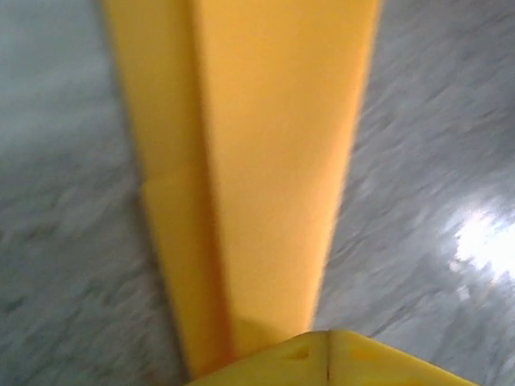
(1) how far forward along the approach axis is the plane near (278, 116) relative to the finger tips
Give it in cm.
Solution: 1.4 centimetres.
(2) Vertical offset of the plane near (278, 116) w.r.t. gripper axis, gripper frame.
A. down 4.7 centimetres
B. up 4.7 centimetres
Solution: B. up 4.7 centimetres
(3) My fingers vs the plane near (278, 116): how far apart, left to right in cm?
Solution: Left 0.9 centimetres.
